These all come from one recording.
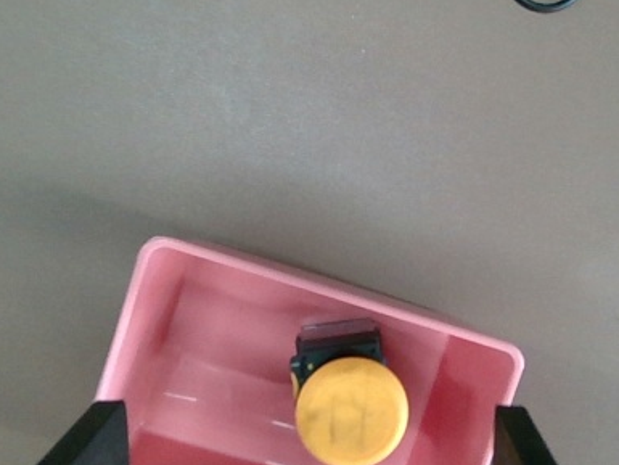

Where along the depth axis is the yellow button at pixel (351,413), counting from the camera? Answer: 0.215 meters.
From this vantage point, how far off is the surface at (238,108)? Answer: 0.284 meters.
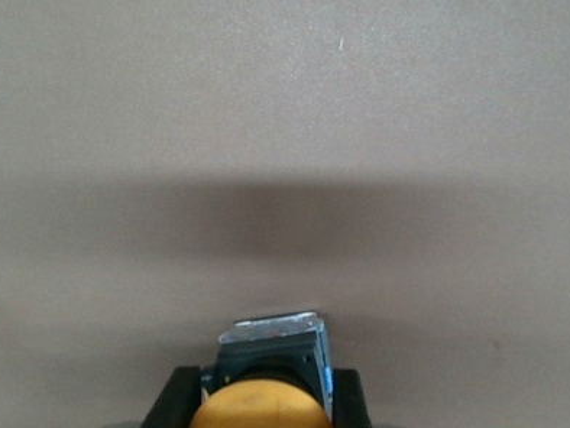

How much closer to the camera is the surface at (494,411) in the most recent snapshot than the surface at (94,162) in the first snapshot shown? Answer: 0.074 meters.
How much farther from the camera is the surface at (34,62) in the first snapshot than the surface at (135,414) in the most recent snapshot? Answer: 0.057 meters.
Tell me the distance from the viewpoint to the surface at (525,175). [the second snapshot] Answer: 0.198 meters.
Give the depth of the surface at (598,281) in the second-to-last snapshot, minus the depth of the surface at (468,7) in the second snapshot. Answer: 0.105 meters.
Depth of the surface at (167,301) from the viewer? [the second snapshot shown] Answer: 0.215 meters.
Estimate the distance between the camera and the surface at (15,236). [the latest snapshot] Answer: 0.216 meters.
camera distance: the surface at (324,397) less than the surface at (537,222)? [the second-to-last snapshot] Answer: Yes.
